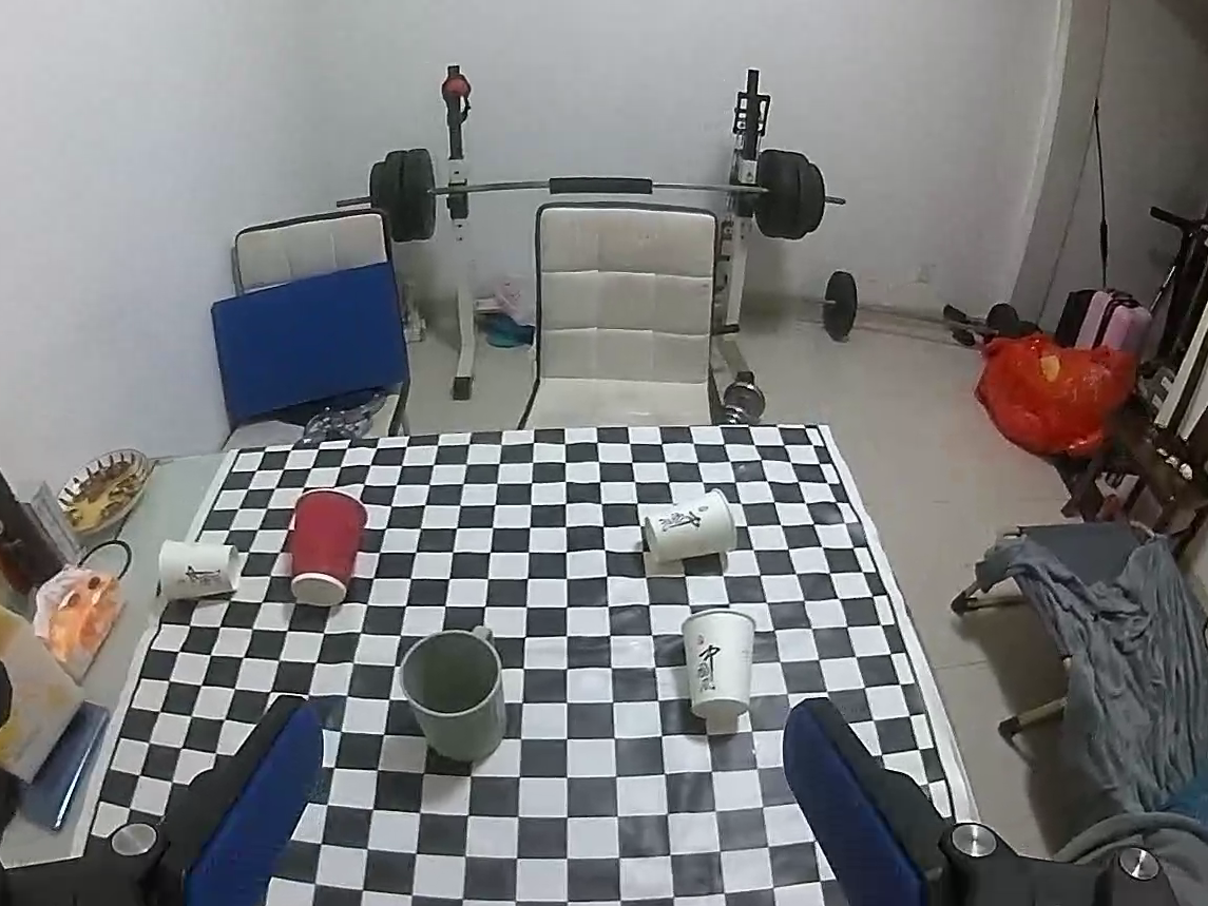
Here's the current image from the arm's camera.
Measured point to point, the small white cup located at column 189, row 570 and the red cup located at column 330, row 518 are 18.6cm apart.
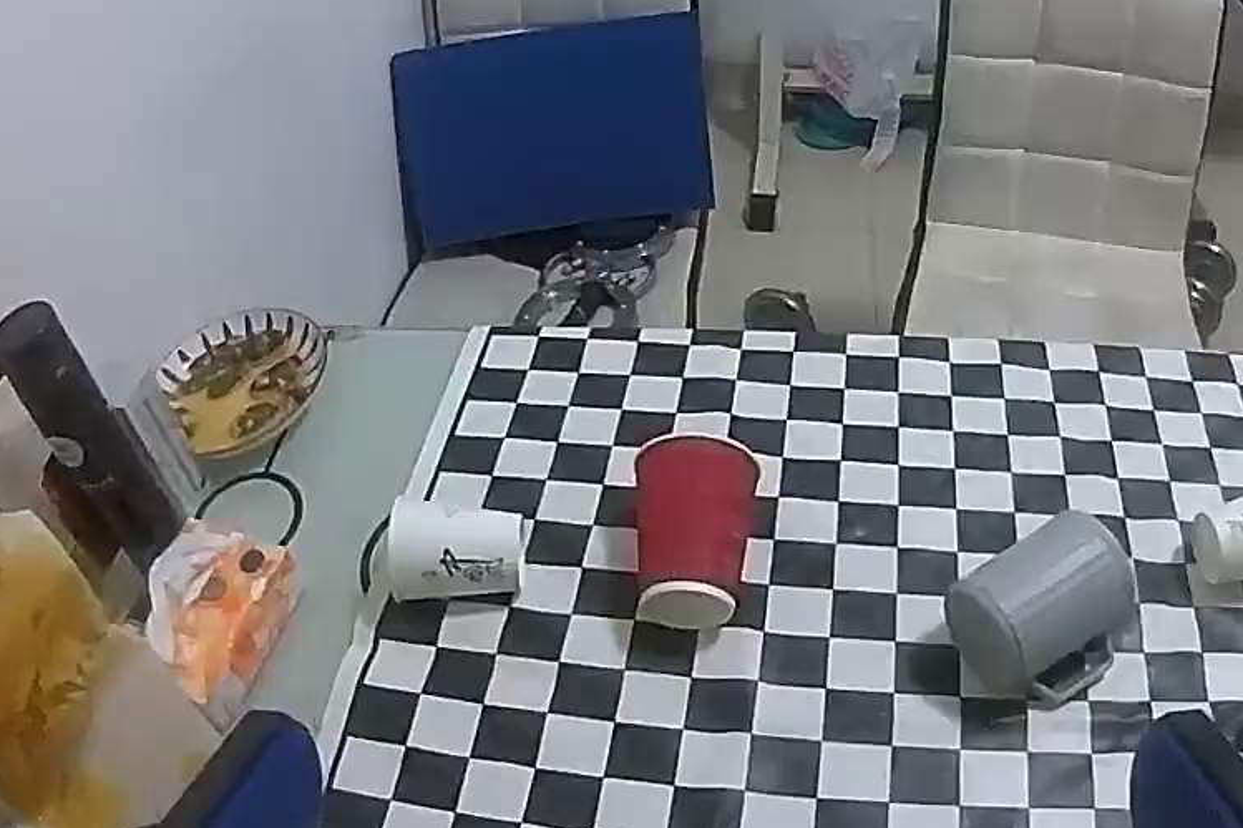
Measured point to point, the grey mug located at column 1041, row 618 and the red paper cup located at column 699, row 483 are 24.0cm apart.
